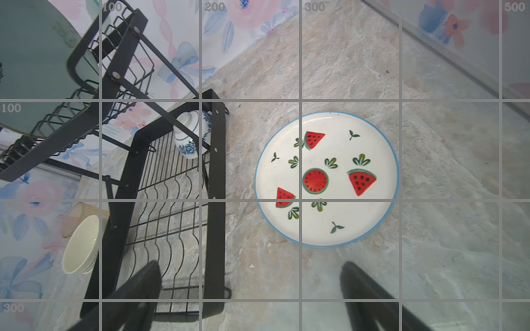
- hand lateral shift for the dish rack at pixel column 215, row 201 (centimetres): left 5.8
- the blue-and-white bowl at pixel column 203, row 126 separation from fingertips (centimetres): 34.7
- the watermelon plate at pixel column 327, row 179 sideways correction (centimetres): right 11.9
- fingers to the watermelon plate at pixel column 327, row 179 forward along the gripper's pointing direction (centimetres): 18.1
